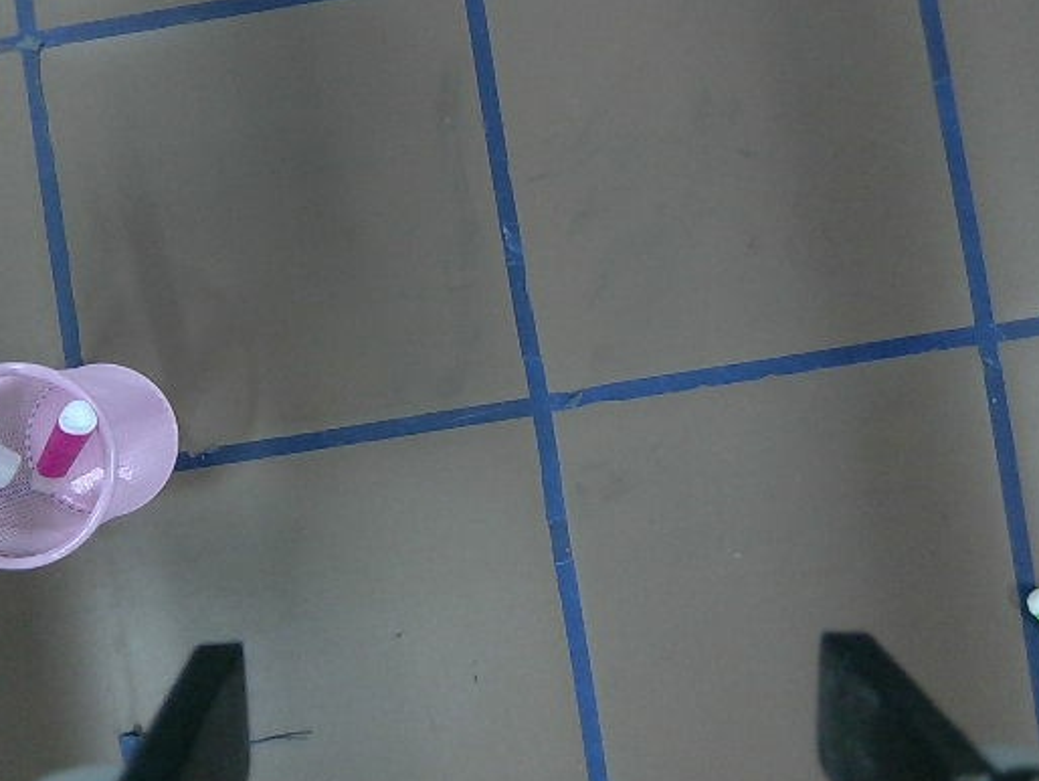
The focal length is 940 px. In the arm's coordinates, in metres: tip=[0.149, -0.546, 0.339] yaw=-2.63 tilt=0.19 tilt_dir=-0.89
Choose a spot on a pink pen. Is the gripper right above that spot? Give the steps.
Pink pen: at (77, 419)
Spot straight below the gripper: (503, 475)
Error right in the picture ≈ -0.181 m
Error up in the picture ≈ 0.036 m
Picture right, in the arm's axes = (cos(yaw), sin(yaw)) = (cos(-2.63), sin(-2.63)) = (-0.872, -0.490)
Picture up, in the arm's axes = (-sin(yaw), cos(yaw)) = (0.490, -0.872)
Move = error right * picture right + error up * picture up = -0.181 * (-0.872, -0.490) + 0.036 * (0.490, -0.872) = (0.175, 0.057) m
Goal = tip + move = (0.149, -0.546) + (0.175, 0.057) = (0.324, -0.489) m
Distance to move = sqrt(0.175^2 + 0.057^2) = 0.184 m
Lined up (within 0.02 m)? 0.184 >= 0.02, so no
